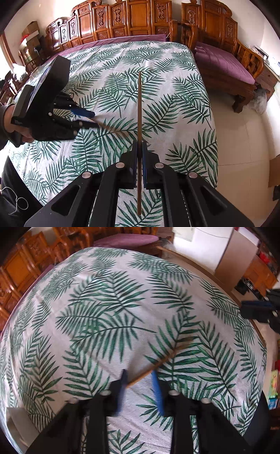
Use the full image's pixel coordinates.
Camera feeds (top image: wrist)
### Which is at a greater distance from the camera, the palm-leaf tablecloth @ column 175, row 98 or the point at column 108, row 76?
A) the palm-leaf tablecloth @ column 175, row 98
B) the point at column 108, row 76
B

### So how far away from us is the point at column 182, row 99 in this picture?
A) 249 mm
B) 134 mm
A

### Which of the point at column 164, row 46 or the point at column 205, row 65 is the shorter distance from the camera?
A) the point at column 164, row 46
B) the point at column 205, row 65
A

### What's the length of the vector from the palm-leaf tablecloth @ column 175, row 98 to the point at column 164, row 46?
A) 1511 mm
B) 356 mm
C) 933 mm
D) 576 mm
B

